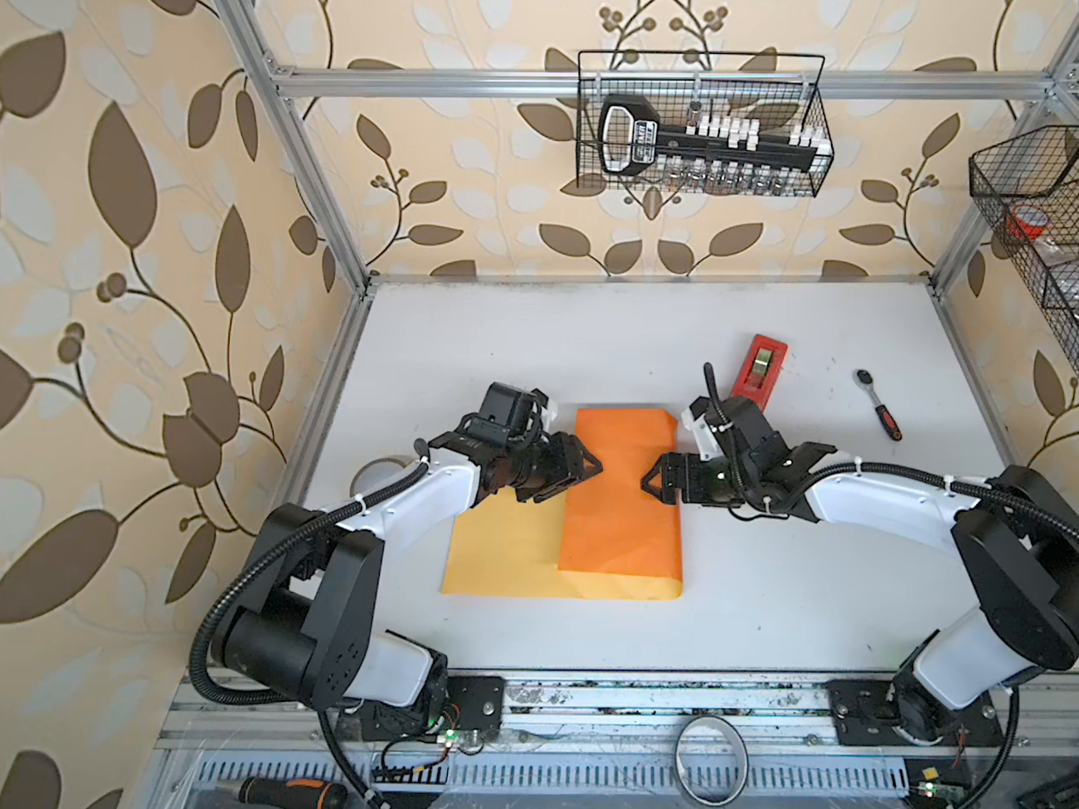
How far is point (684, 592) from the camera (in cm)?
84.5
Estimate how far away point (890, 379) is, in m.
1.061
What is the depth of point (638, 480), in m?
0.872
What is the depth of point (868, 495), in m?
0.570
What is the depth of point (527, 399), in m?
0.740
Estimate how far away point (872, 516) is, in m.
0.573
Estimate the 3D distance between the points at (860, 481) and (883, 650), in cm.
36.7
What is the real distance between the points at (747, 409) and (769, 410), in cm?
34.1
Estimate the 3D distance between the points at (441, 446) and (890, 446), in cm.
72.4
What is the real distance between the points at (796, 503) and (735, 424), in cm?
11.0
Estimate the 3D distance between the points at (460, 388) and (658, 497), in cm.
30.0
